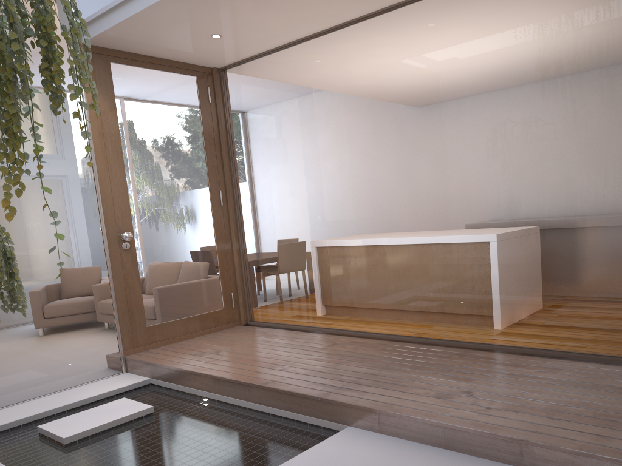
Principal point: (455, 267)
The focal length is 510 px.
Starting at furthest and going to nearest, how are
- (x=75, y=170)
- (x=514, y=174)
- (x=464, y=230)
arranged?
1. (x=75, y=170)
2. (x=464, y=230)
3. (x=514, y=174)

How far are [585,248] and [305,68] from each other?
2.77 meters

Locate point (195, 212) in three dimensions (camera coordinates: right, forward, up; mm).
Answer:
(-2380, 4665, 507)

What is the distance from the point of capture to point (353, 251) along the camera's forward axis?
417 cm

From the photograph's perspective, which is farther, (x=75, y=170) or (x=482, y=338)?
(x=75, y=170)

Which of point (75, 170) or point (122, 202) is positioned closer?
point (75, 170)

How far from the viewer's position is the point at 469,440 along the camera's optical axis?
93.0 inches

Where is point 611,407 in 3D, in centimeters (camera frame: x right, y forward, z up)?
(76, 245, -67)

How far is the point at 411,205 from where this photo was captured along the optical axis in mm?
3786

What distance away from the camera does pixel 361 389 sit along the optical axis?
9.74 feet

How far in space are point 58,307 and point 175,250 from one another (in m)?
0.97

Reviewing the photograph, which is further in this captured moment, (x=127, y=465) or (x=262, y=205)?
(x=262, y=205)

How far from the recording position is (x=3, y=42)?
1342 mm

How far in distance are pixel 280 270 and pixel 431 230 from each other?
178 centimetres

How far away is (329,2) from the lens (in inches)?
138

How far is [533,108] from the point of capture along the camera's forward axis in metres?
3.17

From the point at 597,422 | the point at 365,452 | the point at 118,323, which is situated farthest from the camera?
the point at 118,323

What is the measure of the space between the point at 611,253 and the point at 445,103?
154 centimetres

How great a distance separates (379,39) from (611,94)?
181cm

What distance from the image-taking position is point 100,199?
4.01 m

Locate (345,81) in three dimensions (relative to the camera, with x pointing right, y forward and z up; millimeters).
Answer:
(-879, 3973, 1452)

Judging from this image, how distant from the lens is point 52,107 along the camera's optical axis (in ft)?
4.64

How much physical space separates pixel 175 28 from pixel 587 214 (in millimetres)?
3286
